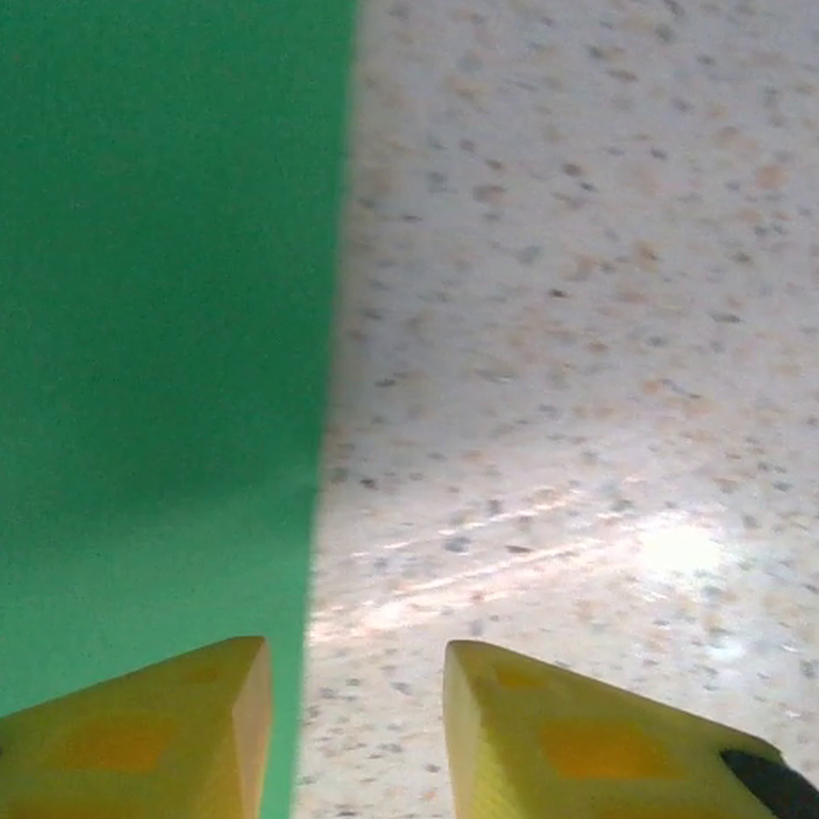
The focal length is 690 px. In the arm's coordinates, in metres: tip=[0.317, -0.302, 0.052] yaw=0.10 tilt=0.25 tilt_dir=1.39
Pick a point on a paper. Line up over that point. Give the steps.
Paper: at (45, 353)
Going straight down, the gripper lands at: (342, 556)
Offset right in the picture ≈ -0.051 m
Offset up in the picture ≈ 0.039 m
Picture right, in the arm's axes = (cos(yaw), sin(yaw)) = (cos(0.10), sin(0.10)) = (0.995, 0.100)
Picture up, in the arm's axes = (-sin(yaw), cos(yaw)) = (-0.100, 0.995)
Move = offset right × picture right + offset up × picture up = -0.051 × (0.995, 0.100) + 0.039 × (-0.100, 0.995) = (-0.055, 0.034) m
Goal = tip + move = (0.317, -0.302) + (-0.055, 0.034) = (0.262, -0.268) m
Distance to move = √((-0.055)² + 0.034²) = 0.065 m
Lined up before the move (within 0.02 m)? 0.065 ≥ 0.02, so no
